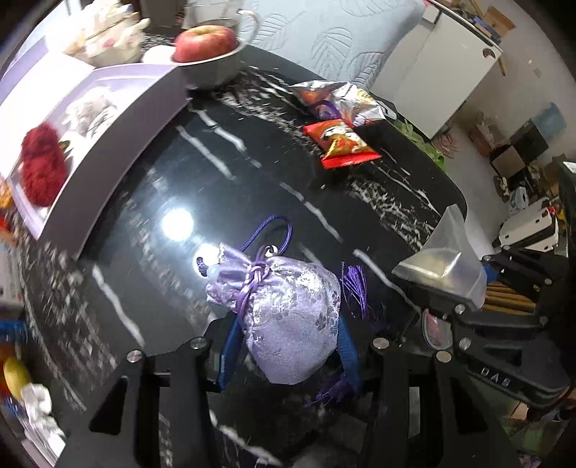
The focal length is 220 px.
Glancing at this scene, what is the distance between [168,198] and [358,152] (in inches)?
6.80

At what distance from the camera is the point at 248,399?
5.38 inches

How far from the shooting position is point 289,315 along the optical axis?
8.4 cm

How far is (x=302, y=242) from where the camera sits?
177 millimetres

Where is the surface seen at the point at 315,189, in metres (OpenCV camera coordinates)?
(0.026, -0.048, 0.193)

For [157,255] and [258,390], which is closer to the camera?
[258,390]

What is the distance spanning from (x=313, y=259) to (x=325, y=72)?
0.388 m

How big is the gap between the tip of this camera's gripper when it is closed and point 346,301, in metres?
0.059

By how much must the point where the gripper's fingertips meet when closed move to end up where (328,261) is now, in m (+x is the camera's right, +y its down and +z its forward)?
(0.033, -0.021, 0.044)

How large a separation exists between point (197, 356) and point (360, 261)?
0.146m

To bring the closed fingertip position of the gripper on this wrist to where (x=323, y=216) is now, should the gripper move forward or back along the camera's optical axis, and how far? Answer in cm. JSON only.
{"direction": "forward", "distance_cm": 5.5}

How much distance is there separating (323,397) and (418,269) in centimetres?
12.1

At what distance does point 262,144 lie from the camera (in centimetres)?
20.2

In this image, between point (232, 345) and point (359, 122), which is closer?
point (232, 345)

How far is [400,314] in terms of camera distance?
169mm

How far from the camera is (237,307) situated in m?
0.087

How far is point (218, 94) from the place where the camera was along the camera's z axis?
22.1cm

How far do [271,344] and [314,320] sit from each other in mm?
20

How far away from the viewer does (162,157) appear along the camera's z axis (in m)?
0.187

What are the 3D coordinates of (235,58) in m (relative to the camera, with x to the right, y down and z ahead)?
(-0.061, -0.218, 0.188)

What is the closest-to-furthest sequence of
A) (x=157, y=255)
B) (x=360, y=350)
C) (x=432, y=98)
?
(x=360, y=350) → (x=157, y=255) → (x=432, y=98)

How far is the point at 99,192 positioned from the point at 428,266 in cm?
28.2

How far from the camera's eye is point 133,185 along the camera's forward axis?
0.174m

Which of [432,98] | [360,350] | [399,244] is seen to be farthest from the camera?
[432,98]

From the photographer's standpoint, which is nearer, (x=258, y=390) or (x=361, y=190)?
(x=258, y=390)

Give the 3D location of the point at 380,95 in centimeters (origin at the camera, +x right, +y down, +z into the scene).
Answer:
(67.7, -107.7, 123.4)

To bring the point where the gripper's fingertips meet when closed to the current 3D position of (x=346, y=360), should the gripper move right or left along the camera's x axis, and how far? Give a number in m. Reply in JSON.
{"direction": "right", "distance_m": 0.025}
